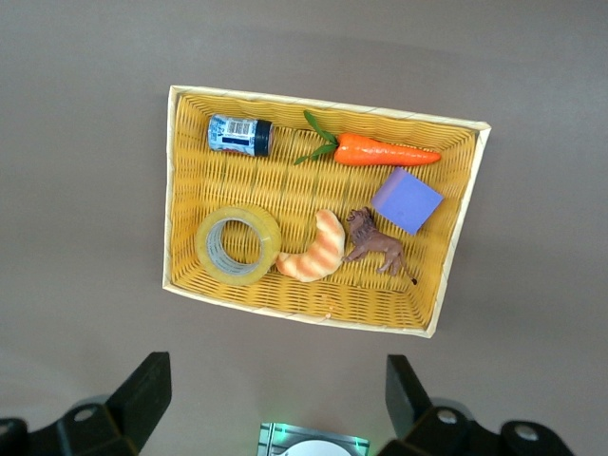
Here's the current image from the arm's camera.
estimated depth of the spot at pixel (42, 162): 21.5 in.
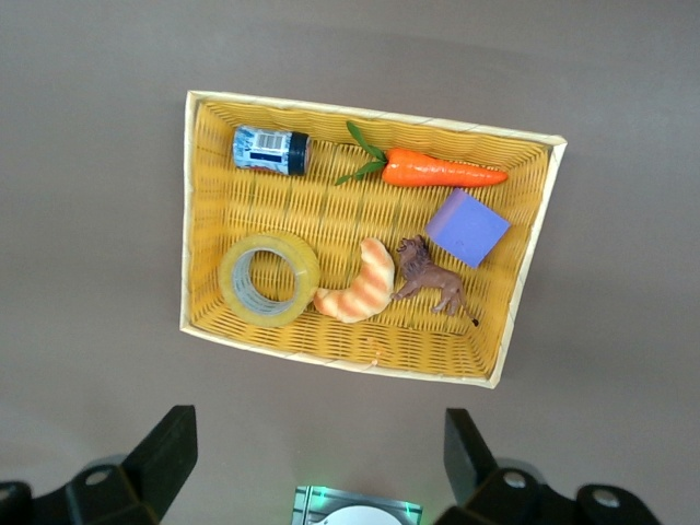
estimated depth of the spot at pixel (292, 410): 23.7 in.
